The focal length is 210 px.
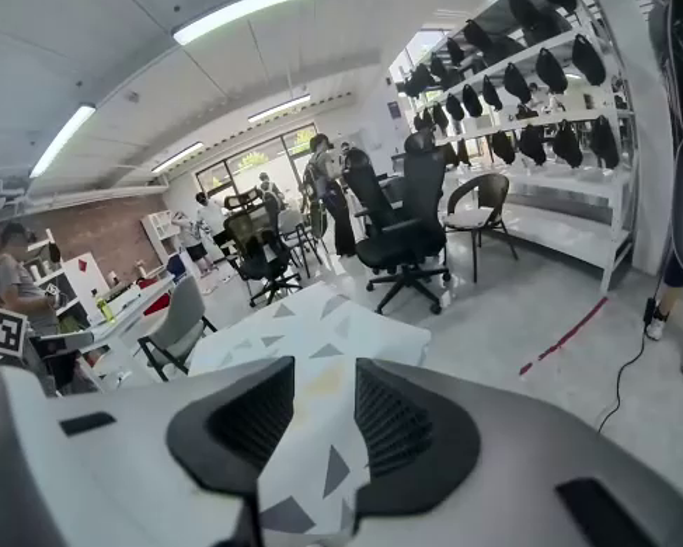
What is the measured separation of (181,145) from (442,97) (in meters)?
4.479

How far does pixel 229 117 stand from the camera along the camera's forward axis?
2.790m

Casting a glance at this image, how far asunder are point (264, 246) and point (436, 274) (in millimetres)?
1482

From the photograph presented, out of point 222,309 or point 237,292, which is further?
point 237,292

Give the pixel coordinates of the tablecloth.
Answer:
(312, 326)

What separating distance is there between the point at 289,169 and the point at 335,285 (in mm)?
3685

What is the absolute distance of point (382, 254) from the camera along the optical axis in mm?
1270

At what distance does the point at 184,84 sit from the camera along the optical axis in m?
1.618

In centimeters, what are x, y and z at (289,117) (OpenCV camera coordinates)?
(-114.8, -359.0, 403.0)

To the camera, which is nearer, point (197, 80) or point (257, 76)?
point (197, 80)

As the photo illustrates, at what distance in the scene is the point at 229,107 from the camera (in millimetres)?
2594

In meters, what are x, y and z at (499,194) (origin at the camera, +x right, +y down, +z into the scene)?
(1.197, -0.567, 1.332)

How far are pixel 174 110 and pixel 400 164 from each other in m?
4.793

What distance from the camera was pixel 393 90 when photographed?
4152mm

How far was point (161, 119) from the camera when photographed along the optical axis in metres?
2.035

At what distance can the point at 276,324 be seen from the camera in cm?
60.0

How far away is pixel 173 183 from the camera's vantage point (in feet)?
13.198

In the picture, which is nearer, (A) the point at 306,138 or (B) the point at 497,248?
(B) the point at 497,248
